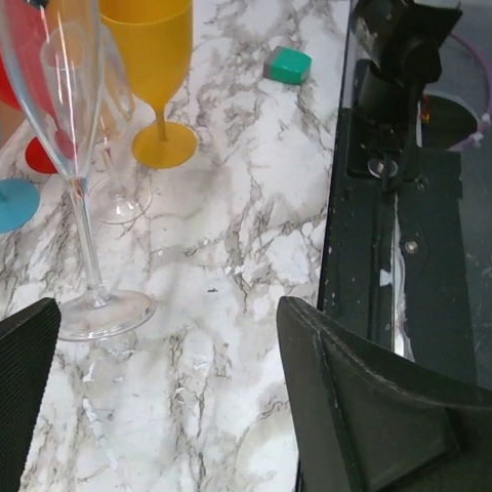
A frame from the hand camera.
- Should the hand be moved left or right to match up with the yellow goblet @ column 150, row 25?
a: left
b: right
- a
- Tell me the along-axis distance from the gripper's tips to the yellow goblet @ column 150, row 25.
a: 0.479 m
b: 0.804 m
c: 0.285 m
- c
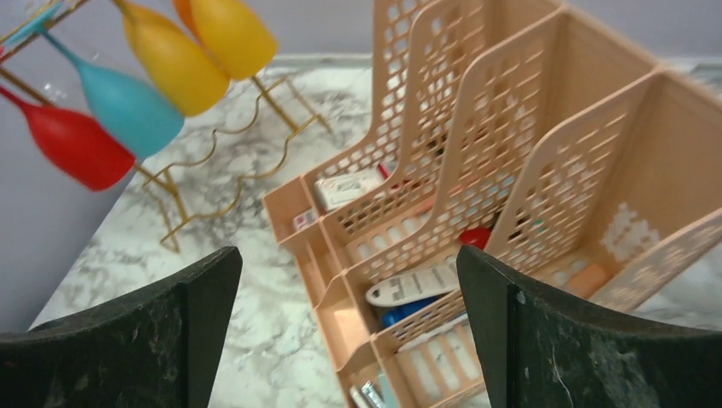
- Should the hand be moved left or right to match up with the organiser @ column 552, row 138?
a: left
b: right
- b
- Tell me the along-axis distance from the gripper's tips to the organiser @ column 552, row 138.
a: 0.089 m
b: 0.143 m
c: 0.034 m
d: 0.055 m
- a
